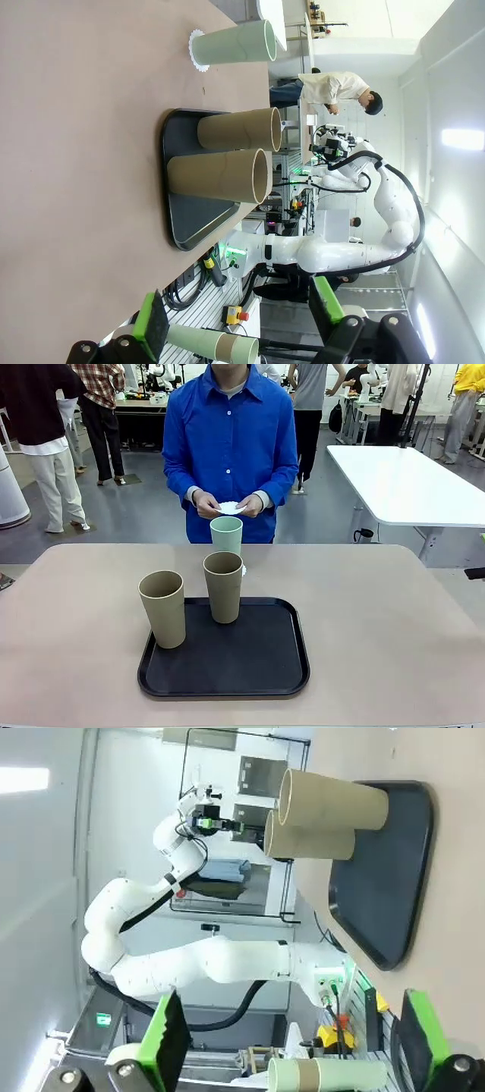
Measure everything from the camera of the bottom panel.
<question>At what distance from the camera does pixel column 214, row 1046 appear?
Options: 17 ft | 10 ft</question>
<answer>17 ft</answer>
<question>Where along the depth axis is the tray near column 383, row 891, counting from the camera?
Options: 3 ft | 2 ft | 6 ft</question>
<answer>2 ft</answer>
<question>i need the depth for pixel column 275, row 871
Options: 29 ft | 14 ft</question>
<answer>14 ft</answer>
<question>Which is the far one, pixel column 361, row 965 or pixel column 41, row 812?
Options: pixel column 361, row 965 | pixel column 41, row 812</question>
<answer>pixel column 41, row 812</answer>
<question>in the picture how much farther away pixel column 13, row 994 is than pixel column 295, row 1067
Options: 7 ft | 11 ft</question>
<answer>7 ft</answer>
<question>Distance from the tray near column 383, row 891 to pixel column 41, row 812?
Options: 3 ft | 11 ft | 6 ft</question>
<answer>11 ft</answer>
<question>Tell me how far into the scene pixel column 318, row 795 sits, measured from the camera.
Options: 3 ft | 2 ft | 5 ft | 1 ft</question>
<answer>2 ft</answer>
